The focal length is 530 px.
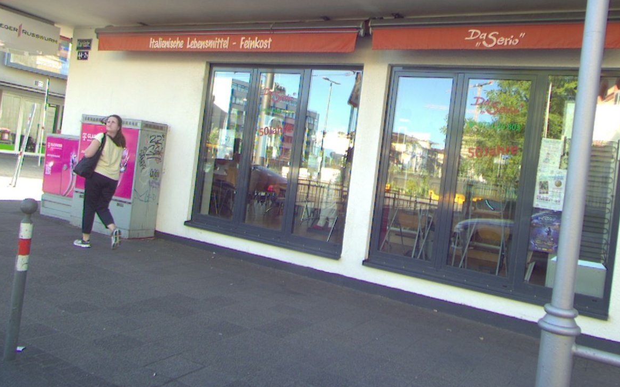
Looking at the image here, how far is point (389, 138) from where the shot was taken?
6375 mm

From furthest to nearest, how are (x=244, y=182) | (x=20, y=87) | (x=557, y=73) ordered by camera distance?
1. (x=20, y=87)
2. (x=244, y=182)
3. (x=557, y=73)

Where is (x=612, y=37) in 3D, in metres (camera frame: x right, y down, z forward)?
(1.18, -0.59, 1.97)

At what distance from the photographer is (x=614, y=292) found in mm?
4963

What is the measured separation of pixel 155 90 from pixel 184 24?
1.12 meters

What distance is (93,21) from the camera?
8.93 m

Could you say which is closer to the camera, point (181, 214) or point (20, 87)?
point (181, 214)

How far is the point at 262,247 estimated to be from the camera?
23.9 feet

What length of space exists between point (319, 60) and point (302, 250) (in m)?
2.39

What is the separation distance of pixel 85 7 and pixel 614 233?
25.2 feet

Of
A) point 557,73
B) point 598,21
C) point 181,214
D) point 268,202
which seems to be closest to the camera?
point 598,21

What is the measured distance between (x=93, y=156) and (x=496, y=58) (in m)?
5.02

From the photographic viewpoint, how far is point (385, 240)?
6636 millimetres

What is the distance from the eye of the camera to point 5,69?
25389 millimetres

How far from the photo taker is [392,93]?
6357 millimetres

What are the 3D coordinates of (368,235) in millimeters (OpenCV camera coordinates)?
(720, 492, 6425)

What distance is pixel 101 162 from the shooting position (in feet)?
22.7

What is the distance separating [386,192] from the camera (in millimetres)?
6473

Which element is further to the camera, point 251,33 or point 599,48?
point 251,33

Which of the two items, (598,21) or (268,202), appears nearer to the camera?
(598,21)

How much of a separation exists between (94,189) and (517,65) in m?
5.36

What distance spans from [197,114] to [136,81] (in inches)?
59.8

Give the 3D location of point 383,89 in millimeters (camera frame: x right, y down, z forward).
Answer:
(907, -1230, 6372)
